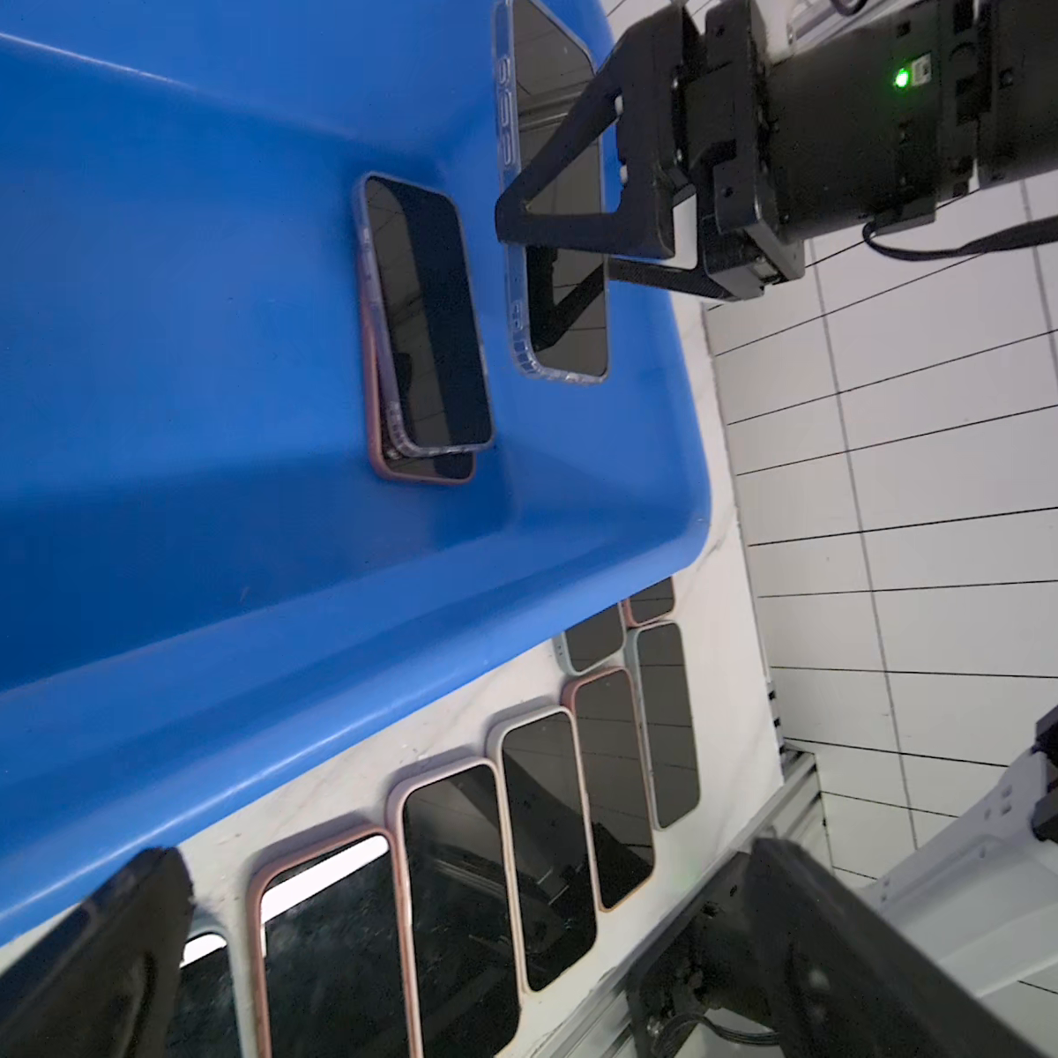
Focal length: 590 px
Q: Who is nearer to the camera, the phone @ (416, 288) or the blue storage box?
A: the blue storage box
Q: How long do you think the phone @ (416, 288) is?
A: 152 mm
